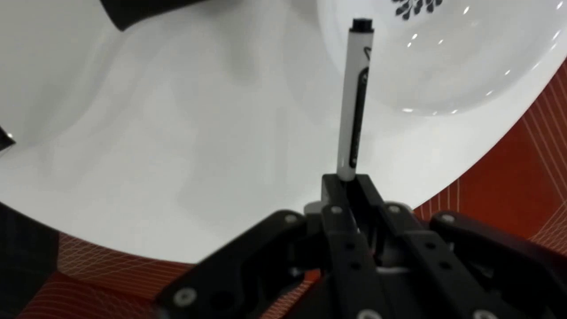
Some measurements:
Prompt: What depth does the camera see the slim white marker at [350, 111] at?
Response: ~14.3 cm

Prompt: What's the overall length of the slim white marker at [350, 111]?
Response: ~7.5 cm

